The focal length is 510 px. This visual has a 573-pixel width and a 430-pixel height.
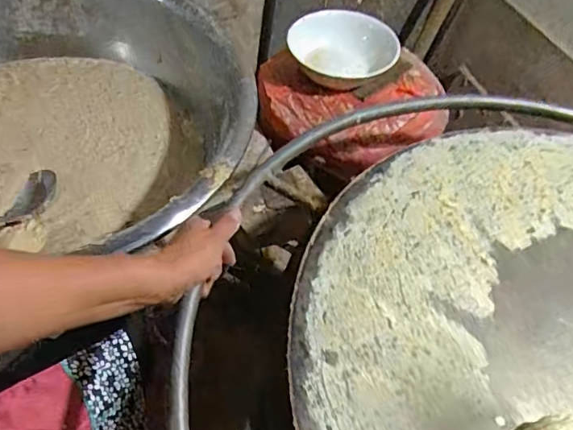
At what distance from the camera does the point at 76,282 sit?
39.4 centimetres

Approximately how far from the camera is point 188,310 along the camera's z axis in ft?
1.542

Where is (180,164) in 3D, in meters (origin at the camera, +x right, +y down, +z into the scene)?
(-0.169, -0.079, 0.788)

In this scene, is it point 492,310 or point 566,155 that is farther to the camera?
point 566,155

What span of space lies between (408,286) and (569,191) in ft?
0.815

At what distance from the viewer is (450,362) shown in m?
0.478

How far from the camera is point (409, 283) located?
51.9 centimetres

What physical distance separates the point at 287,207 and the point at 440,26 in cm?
76.0

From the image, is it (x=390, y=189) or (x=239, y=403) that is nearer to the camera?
(x=390, y=189)

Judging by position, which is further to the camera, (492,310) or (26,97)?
(26,97)

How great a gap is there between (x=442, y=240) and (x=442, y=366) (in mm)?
137

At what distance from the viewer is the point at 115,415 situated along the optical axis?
585 mm

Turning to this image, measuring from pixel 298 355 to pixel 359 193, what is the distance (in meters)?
0.201

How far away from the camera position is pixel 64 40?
905 mm

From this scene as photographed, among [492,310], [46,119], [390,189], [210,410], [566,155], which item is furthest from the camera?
[210,410]

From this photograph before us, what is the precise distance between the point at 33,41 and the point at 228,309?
2.655 feet

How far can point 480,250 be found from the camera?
0.560 meters

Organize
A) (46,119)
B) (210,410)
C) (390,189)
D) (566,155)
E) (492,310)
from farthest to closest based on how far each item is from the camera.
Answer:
1. (210,410)
2. (46,119)
3. (566,155)
4. (390,189)
5. (492,310)

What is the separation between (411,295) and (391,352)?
2.61 inches

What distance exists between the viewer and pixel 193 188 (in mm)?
595

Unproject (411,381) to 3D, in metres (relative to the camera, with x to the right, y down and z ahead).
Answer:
(0.102, 0.141, 0.459)

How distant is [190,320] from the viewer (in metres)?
0.471

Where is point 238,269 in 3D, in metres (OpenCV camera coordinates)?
(-0.131, 0.140, 1.314)
